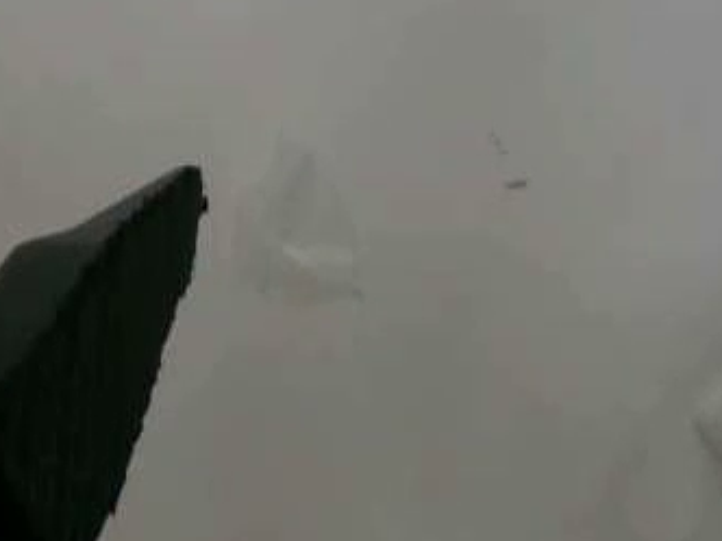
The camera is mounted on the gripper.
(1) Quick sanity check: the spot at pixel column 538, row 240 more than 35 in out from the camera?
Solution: Nope
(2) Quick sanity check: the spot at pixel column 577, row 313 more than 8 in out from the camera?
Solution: Yep
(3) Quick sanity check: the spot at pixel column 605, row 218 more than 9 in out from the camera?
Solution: Yep
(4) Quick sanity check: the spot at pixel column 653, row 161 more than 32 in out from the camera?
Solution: Nope
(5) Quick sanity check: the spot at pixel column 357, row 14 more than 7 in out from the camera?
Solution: Yep
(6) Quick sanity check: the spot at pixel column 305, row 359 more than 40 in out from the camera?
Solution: Nope
